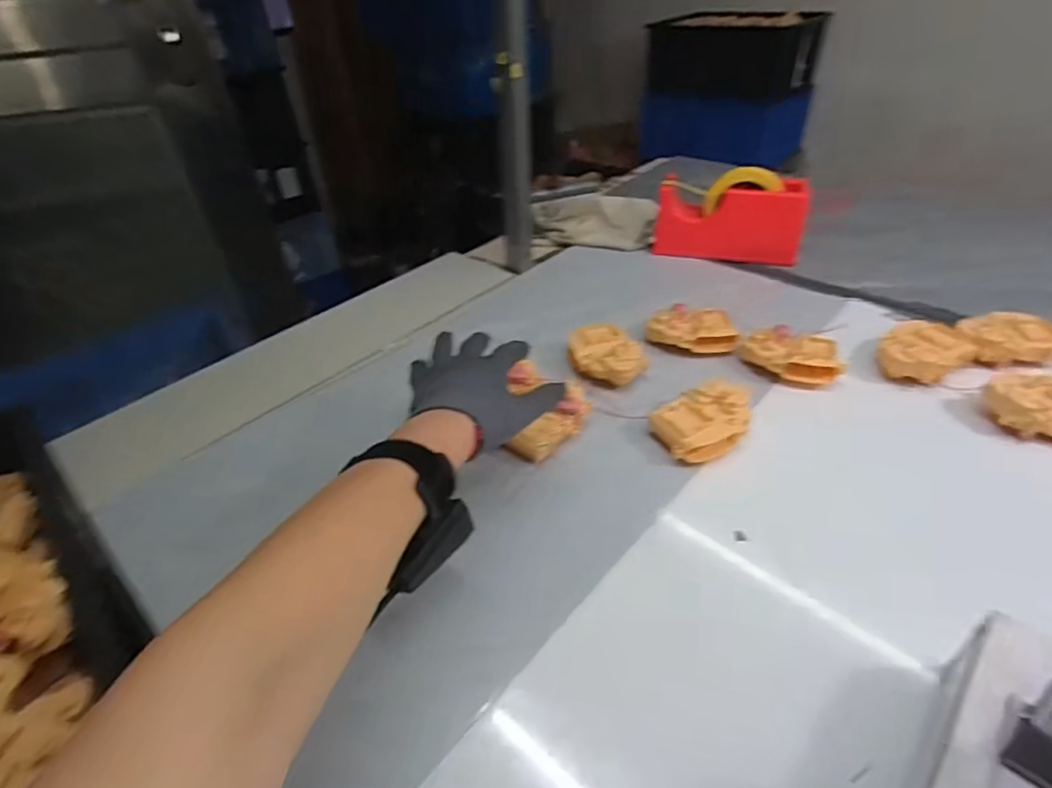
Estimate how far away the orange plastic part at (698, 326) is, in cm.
66.2
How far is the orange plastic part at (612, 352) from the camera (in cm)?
63.1
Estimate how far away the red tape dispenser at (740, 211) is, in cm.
81.8
